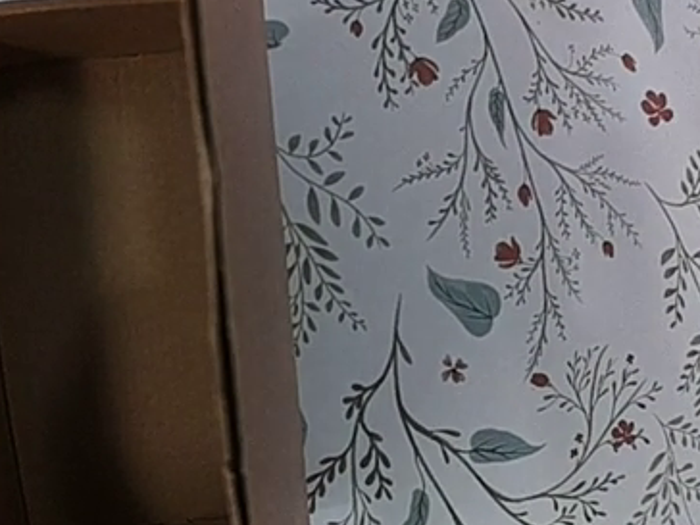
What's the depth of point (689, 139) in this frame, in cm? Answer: Roughly 27 cm.
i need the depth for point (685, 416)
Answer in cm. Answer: Its depth is about 27 cm.
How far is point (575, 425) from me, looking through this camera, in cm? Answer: Around 26 cm.
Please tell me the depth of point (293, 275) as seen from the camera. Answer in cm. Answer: Close to 24 cm.
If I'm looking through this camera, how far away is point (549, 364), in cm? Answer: 26 cm or so.
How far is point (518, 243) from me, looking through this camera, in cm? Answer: It's 25 cm away.
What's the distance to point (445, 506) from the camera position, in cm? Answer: Approximately 25 cm.
